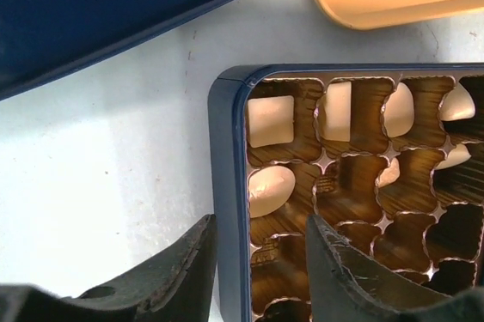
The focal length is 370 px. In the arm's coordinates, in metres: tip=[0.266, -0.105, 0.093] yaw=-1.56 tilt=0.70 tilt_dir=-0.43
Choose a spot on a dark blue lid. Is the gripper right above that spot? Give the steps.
Dark blue lid: at (29, 21)
Going straight down, the gripper lands at: (238, 197)
Offset right in the image ≈ -0.087 m
Offset up in the image ≈ 0.082 m
Image right, in the arm's axes = (cos(yaw), sin(yaw)) = (cos(-1.56), sin(-1.56)) = (0.011, -1.000)
Image up, in the arm's axes = (-sin(yaw), cos(yaw)) = (1.000, 0.011)
Move = offset right × image right + offset up × image up = -0.087 × (0.011, -1.000) + 0.082 × (1.000, 0.011) = (0.081, 0.088) m
Goal = tip + move = (0.266, -0.105) + (0.081, 0.088) = (0.347, -0.017) m
Length of the move = √(0.081² + 0.088²) = 0.120 m
Lined up (within 0.02 m)? 0.120 ≥ 0.02, so no
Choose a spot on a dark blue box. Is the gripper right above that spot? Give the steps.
Dark blue box: at (229, 167)
Going straight down, the gripper lands at: (238, 197)
Offset right in the image ≈ -0.001 m
Offset up in the image ≈ 0.012 m
Image right, in the arm's axes = (cos(yaw), sin(yaw)) = (cos(-1.56), sin(-1.56)) = (0.011, -1.000)
Image up, in the arm's axes = (-sin(yaw), cos(yaw)) = (1.000, 0.011)
Move = offset right × image right + offset up × image up = -0.001 × (0.011, -1.000) + 0.012 × (1.000, 0.011) = (0.012, 0.001) m
Goal = tip + move = (0.266, -0.105) + (0.012, 0.001) = (0.278, -0.104) m
Length of the move = √(0.012² + 0.001²) = 0.012 m
Lined up (within 0.02 m)? 0.012 < 0.02, so yes
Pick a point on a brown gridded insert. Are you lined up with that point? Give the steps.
Brown gridded insert: at (355, 185)
Going straight down, the gripper lands at: (238, 197)
Offset right in the image ≈ 0.090 m
Offset up in the image ≈ -0.012 m (measured in the arm's xy plane; from this camera angle, the point appears above the landing spot)
Image right, in the arm's axes = (cos(yaw), sin(yaw)) = (cos(-1.56), sin(-1.56)) = (0.011, -1.000)
Image up, in the arm's axes = (-sin(yaw), cos(yaw)) = (1.000, 0.011)
Move = offset right × image right + offset up × image up = 0.090 × (0.011, -1.000) + (-0.012) × (1.000, 0.011) = (-0.011, -0.090) m
Goal = tip + move = (0.266, -0.105) + (-0.011, -0.090) = (0.255, -0.195) m
Length of the move = √((-0.011)² + (-0.090)²) = 0.091 m
Lined up (within 0.02 m)? 0.091 ≥ 0.02, so no
